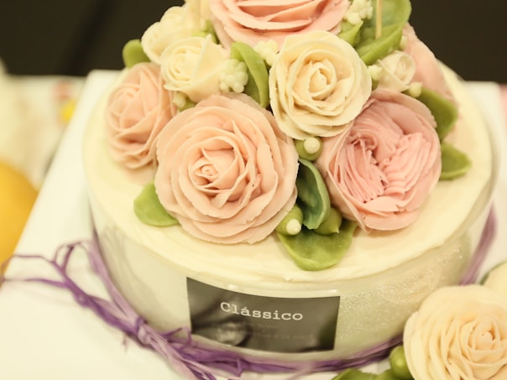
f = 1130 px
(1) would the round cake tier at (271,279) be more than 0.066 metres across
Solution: yes
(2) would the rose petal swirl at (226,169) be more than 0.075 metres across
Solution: no
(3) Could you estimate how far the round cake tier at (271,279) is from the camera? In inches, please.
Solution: 17.5 inches
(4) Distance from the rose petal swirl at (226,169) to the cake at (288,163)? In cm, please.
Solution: 2.5 centimetres
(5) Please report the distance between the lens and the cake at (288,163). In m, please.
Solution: 0.442 metres
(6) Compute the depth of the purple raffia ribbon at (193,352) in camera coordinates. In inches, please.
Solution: 19.0 inches
